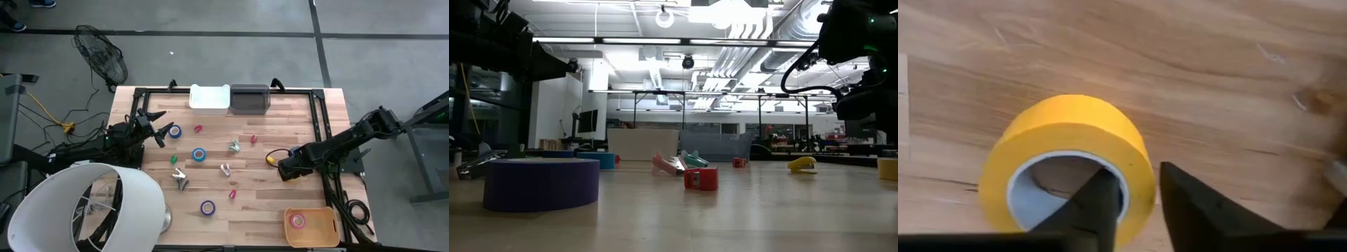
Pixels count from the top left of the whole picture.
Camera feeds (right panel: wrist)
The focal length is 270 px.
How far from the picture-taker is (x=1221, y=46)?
10.3 centimetres

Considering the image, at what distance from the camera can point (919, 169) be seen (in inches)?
4.46

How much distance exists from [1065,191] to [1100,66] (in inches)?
2.20

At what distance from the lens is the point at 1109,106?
0.10 meters

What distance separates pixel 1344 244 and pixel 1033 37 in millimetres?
97

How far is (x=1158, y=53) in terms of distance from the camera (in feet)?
0.34

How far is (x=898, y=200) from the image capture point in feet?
0.39

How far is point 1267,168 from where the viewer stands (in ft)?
0.42

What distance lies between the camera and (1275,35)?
0.10 m

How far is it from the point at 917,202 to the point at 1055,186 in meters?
0.06

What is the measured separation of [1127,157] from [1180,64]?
0.04m

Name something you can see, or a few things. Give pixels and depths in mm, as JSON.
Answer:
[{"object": "yellow tape roll", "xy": [1067, 169], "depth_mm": 114}]

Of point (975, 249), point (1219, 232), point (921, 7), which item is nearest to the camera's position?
point (975, 249)

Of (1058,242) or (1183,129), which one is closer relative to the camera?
(1058,242)

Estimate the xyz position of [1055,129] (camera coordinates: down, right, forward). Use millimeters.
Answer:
(1, -21, 83)

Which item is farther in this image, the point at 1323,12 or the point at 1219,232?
the point at 1323,12

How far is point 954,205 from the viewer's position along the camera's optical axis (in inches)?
4.81

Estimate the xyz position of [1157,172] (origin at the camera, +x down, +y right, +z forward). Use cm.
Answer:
(2.1, 1.5, 12.3)
